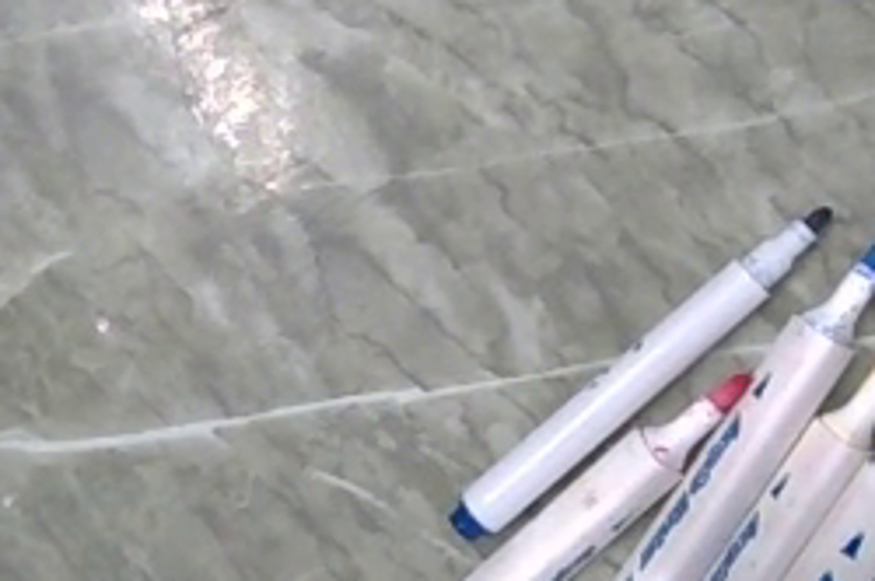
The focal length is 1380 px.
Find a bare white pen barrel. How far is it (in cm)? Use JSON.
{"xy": [743, 285], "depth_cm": 23.7}
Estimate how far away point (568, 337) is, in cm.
25.4
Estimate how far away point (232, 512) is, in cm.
27.5
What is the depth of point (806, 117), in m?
0.24
